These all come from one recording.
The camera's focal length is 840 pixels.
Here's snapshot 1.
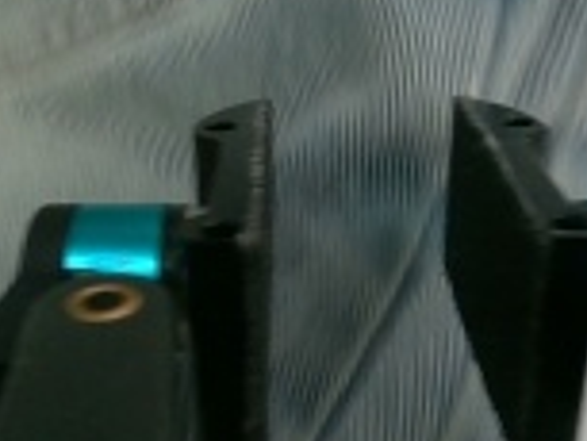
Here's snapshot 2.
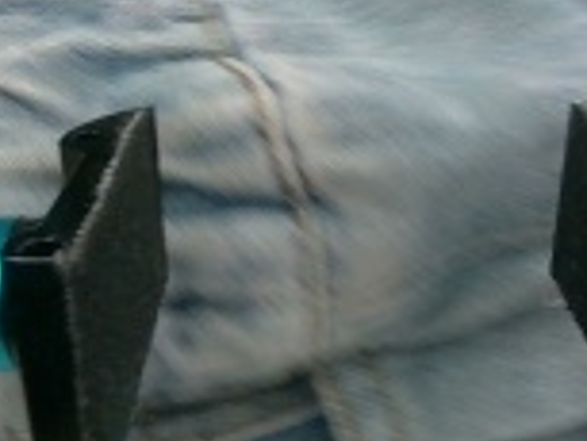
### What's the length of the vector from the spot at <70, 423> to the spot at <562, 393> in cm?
9.4

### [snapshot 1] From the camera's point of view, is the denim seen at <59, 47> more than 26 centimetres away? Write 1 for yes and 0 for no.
0

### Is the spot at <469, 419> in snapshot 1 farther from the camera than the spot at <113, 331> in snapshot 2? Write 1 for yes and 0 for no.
1

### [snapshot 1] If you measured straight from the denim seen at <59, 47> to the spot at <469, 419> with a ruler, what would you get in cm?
10.5

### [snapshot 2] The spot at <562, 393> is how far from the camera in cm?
14.1

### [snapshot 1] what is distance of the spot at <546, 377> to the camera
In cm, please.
8.5

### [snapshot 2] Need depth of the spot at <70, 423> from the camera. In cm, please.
7.5

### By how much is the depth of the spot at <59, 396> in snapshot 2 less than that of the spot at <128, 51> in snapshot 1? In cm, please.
8.5

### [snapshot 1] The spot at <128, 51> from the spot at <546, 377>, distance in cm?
10.6

